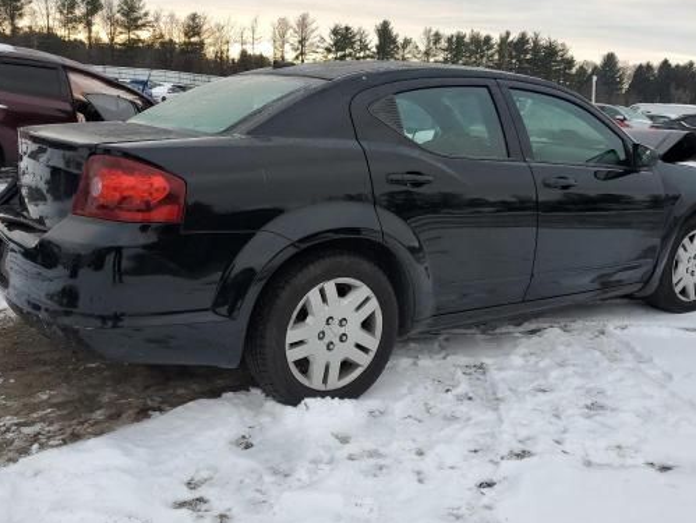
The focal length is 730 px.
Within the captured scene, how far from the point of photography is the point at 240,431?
2.91 meters

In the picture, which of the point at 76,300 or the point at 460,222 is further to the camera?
the point at 460,222

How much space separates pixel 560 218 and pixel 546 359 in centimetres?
73

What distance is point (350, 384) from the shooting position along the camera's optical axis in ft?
10.4

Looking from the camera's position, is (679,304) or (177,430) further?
(679,304)

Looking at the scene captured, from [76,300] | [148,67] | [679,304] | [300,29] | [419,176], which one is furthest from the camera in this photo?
[300,29]

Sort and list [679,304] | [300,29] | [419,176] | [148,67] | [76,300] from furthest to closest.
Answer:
[300,29]
[148,67]
[679,304]
[419,176]
[76,300]

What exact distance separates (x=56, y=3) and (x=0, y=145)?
73.1 meters

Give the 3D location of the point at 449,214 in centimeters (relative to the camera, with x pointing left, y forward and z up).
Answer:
(-47, 334, 22)

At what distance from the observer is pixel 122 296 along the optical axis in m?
2.69

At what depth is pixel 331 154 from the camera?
306 cm

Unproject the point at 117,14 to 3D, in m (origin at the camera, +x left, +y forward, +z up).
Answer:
(22.39, 71.49, 24.05)

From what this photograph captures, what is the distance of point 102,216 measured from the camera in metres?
2.71

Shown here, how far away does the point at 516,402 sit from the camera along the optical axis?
3.23 metres

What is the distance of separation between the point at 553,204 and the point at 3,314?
121 inches

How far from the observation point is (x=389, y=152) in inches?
126

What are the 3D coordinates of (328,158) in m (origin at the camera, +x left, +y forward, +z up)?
(0.08, 3.04, 0.43)

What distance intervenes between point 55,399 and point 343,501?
1.44 m

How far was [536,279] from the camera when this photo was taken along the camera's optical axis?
376cm

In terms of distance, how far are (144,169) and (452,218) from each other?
4.59 feet

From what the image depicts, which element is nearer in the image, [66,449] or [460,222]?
[66,449]

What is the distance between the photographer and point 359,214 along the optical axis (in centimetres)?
306

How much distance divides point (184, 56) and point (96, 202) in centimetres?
7134
